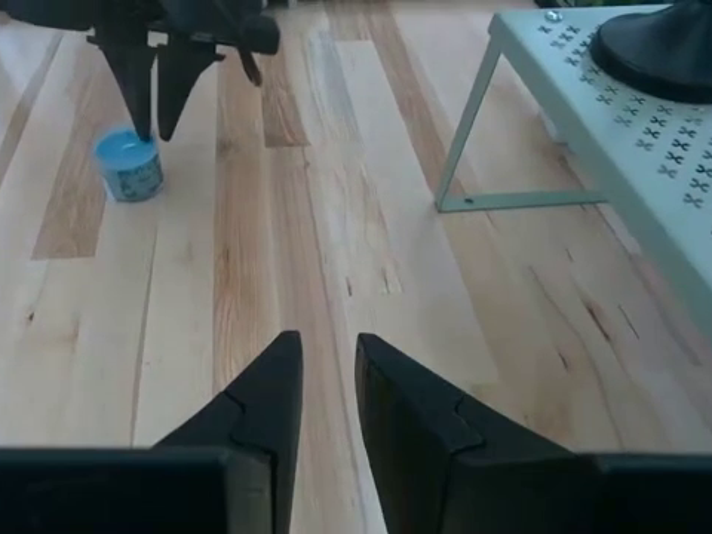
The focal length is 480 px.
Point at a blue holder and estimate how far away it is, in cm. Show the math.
Pixel: (126, 156)
Edge pixels: (117, 129), (141, 201)
Size in pixels = √((141 − 117)² + (201 − 129)²) = 76 px
Real size ≈ 6.0 cm
Distance from the camera = focal length × real size ÷ size in pixels = 480 × 6.0 ÷ 76 = 37.9 cm
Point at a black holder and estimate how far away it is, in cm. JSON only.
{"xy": [666, 51], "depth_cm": 21.4}
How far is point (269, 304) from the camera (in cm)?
32.4
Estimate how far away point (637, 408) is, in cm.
28.3
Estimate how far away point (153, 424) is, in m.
0.274
